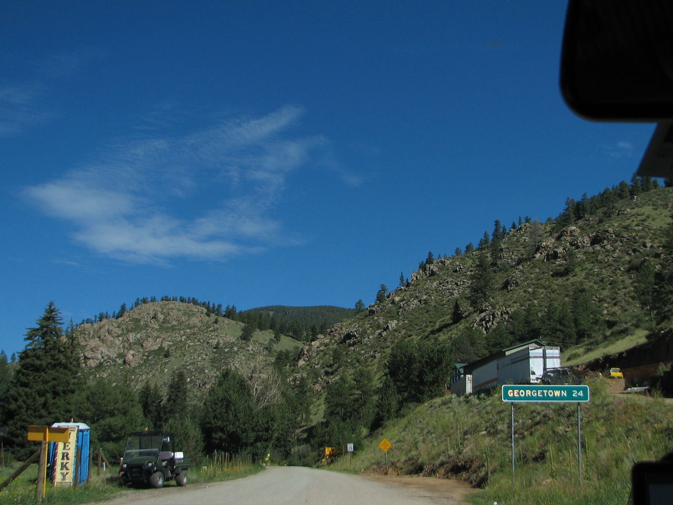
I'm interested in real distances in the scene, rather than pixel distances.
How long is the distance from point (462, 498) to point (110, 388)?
65.2m

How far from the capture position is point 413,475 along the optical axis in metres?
35.6

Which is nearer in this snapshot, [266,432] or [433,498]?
[433,498]

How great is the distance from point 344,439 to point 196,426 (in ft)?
72.4

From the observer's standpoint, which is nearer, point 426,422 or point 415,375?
point 426,422

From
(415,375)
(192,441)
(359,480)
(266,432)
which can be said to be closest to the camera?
(359,480)

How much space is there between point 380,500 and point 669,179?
19.1 metres

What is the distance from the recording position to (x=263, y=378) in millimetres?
72775

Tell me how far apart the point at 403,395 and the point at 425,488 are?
170 feet

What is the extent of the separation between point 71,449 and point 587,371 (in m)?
40.6

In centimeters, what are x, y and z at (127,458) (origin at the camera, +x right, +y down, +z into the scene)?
(-920, 910, 2789)

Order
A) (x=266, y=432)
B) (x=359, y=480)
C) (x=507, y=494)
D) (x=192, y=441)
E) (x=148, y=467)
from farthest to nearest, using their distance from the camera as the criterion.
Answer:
1. (x=266, y=432)
2. (x=192, y=441)
3. (x=359, y=480)
4. (x=148, y=467)
5. (x=507, y=494)

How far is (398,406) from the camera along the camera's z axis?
72904mm

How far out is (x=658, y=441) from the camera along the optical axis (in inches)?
662

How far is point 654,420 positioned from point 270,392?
56.1 m

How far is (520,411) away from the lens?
1192 inches

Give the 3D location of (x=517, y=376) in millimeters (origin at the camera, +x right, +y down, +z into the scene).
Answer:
(13815, 9431, 47766)

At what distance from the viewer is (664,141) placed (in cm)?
240

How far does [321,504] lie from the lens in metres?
18.0

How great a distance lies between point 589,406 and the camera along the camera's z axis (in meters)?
23.8

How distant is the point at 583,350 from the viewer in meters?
69.0

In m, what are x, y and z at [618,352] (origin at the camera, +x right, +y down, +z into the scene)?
(26.17, 9.27, 58.14)

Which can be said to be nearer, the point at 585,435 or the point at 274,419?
the point at 585,435
